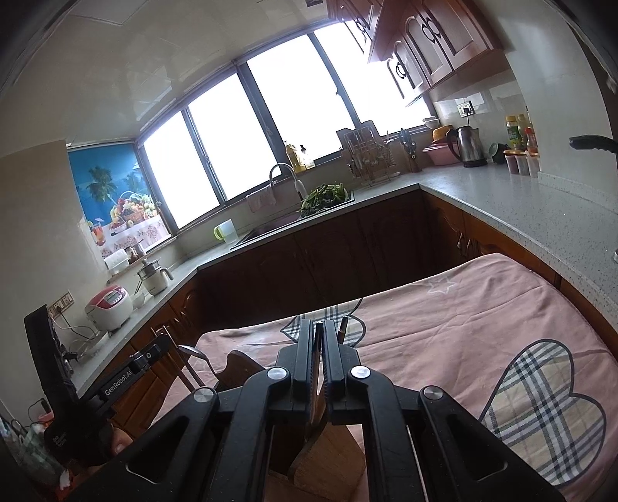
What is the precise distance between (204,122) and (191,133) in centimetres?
15.6

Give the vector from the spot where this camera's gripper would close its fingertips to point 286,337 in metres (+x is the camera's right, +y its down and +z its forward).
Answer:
(-0.058, 0.116, 0.352)

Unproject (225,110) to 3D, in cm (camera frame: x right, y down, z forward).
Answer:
(-78.2, -136.2, 167.0)

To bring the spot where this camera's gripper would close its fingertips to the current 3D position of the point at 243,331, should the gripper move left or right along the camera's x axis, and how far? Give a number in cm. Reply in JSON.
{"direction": "left", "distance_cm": 18.1}

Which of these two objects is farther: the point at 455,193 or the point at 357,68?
the point at 357,68

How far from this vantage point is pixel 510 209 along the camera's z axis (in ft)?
1.436

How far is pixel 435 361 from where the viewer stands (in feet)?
0.925

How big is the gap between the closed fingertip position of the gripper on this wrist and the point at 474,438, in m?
0.099

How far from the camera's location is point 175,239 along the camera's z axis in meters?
2.022

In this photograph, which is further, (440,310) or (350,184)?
(350,184)

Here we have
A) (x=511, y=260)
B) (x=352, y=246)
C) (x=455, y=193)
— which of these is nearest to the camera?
(x=511, y=260)

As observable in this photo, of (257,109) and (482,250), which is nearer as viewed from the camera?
(482,250)

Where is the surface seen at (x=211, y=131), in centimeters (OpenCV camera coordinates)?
(-92.4, -120.8, 176.4)

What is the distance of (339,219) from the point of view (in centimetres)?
120.1

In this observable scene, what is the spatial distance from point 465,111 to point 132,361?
175.3 centimetres

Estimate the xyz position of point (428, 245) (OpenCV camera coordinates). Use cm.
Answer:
(61.2, -10.5, 117.2)

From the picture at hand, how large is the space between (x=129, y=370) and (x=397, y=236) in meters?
1.230

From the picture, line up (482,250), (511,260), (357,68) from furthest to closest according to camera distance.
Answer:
(357,68)
(482,250)
(511,260)

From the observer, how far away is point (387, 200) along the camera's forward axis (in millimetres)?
1121

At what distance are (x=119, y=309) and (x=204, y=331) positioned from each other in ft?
1.846

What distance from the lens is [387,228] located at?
1182mm

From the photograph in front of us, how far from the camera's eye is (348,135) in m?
1.349

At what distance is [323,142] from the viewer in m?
1.706

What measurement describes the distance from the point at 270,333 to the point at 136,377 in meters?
0.395

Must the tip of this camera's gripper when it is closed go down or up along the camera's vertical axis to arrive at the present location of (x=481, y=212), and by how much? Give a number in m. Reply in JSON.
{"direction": "up", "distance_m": 0.176}

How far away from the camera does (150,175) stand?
75.21 inches

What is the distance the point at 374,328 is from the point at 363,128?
1.399 metres
